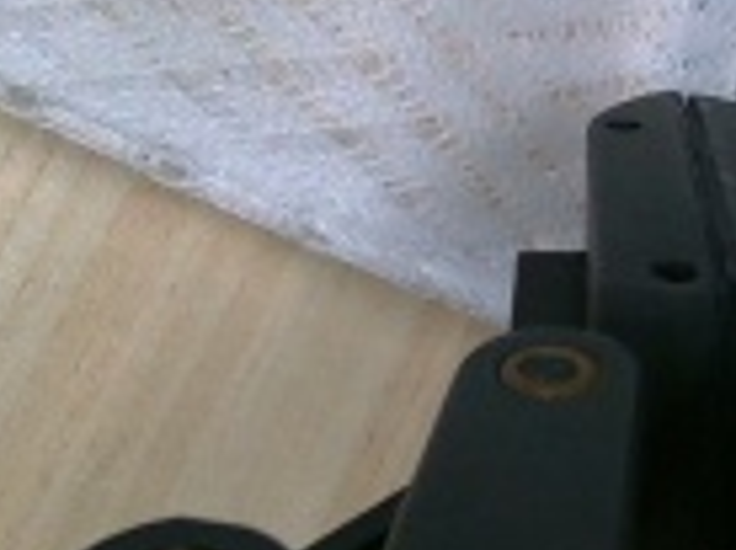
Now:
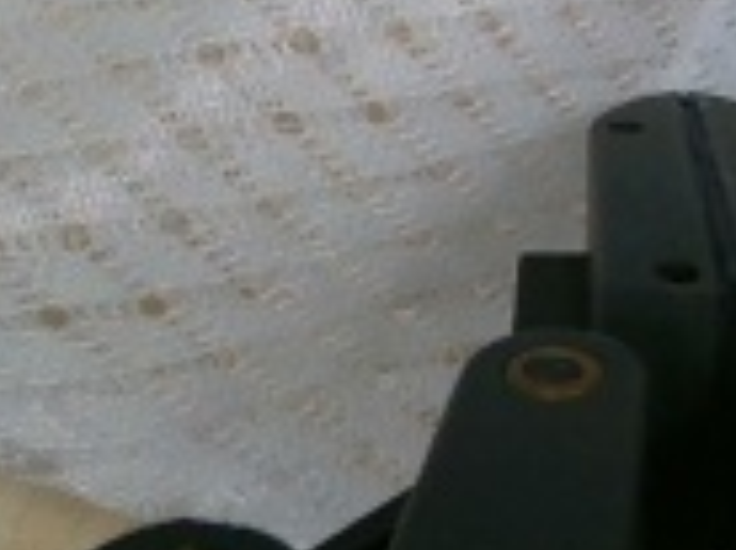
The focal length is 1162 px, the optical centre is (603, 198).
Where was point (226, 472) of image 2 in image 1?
[328, 182]
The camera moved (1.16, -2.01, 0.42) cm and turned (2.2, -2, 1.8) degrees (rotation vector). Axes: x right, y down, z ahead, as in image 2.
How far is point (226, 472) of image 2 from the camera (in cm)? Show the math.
Match in image 1: (328, 182)
Lens distortion: small
Corrected for the turn = (328, 182) rotated by (-2.2, 2, -1.8) degrees = (371, 235)
Shift in y = 235 - 472 = -237 px
Pixels from centre = 235 - 198 = 37 px
Depth = (focal length * move down - pixels from centre * move ahead) / shift = (1162 * (-2.01) - 37 * 0.42) / (-237) = (-2335.62 - 15.54) / (-237) = -2351.16 / (-237) = 9.9 cm
